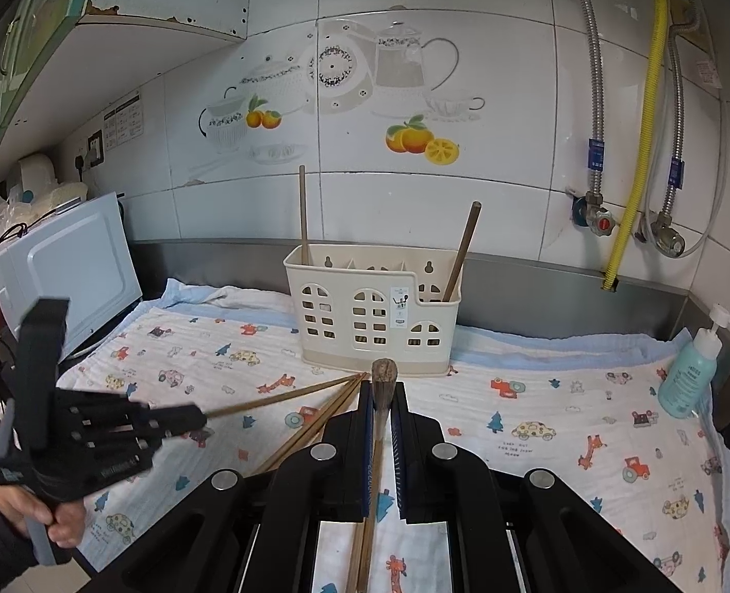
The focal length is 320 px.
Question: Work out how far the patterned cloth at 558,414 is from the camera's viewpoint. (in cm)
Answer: 30.0 centimetres

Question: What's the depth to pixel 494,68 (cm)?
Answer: 30.9 centimetres

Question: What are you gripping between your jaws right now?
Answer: A wooden stick, like a chopstick

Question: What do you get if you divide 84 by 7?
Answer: 12

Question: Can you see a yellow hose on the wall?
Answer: Yes, a yellow hose hangs down on the right side.

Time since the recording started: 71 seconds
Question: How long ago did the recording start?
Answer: 71 seconds ago

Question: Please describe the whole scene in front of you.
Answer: A counter covered with a cloth printed with cars, giraffes and trees holds a cream plastic utensil holder and several wooden sticks. A pump bottle stands on the right, and a second black gripper held by a hand is on the left. The tiled wall behind has pictures of teapots and fruit, with hoses and valves on the right.

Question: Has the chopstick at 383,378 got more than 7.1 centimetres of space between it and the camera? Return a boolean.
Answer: true

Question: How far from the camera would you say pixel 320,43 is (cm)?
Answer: 34.5 centimetres

